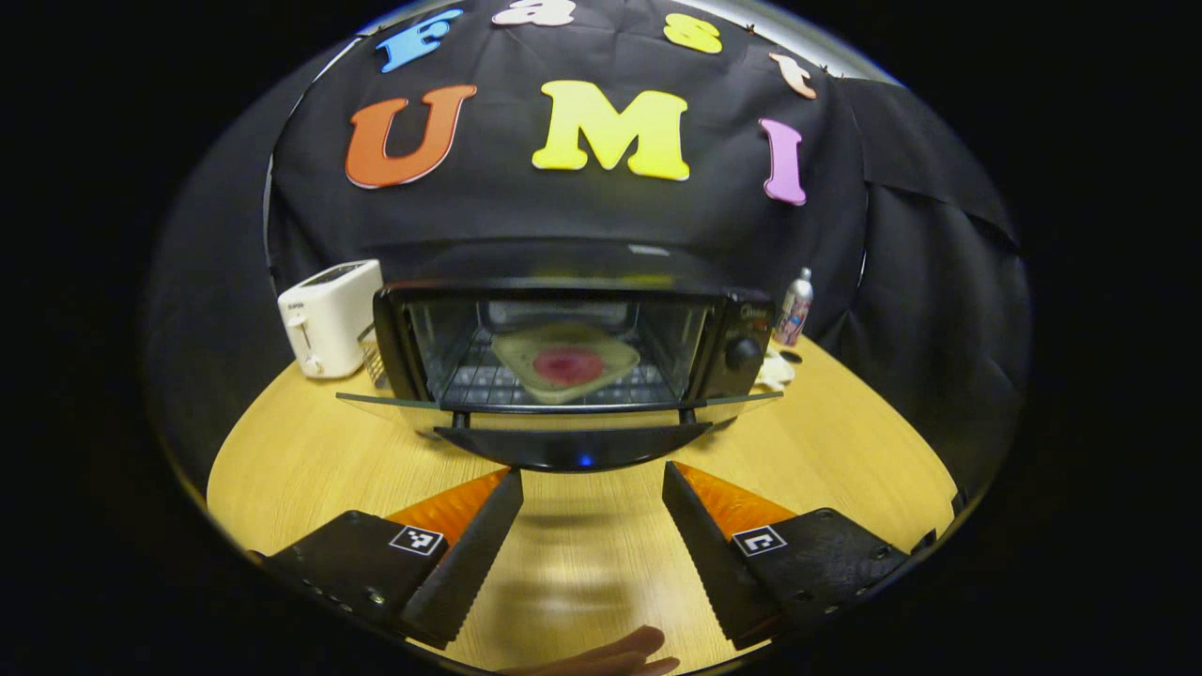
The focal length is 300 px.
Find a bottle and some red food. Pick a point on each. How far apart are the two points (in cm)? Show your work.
Bottle: at (799, 297), depth ≈ 47.4 cm
Red food: at (565, 364), depth ≈ 31.4 cm
Difference across the image ≈ 43.7 cm
Depth difference = 47.4 - 31.4 = 16.0 cm
Straight-line distance = sqrt(difference across the image^2 + depth difference^2) = sqrt(43.7^2 + 16.0^2) = 46.5 cm
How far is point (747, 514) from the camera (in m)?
0.085
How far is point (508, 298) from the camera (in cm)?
19.2
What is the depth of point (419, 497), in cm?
20.7
